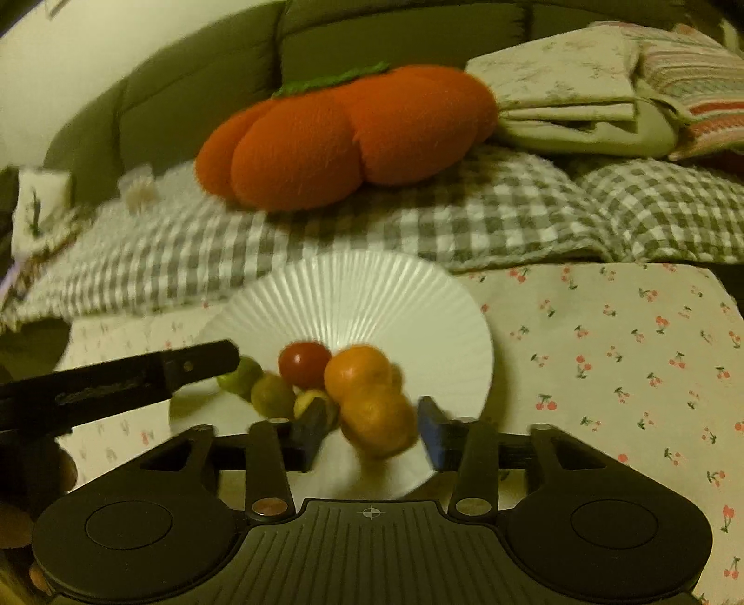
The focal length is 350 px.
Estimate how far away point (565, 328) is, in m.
0.229
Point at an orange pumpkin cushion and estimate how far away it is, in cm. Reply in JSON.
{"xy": [303, 152], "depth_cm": 26.2}
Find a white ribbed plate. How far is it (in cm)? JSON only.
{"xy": [399, 303], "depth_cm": 24.8}
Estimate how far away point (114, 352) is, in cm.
32.8
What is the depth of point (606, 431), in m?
0.167
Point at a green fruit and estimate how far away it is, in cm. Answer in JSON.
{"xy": [272, 398], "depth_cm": 20.0}
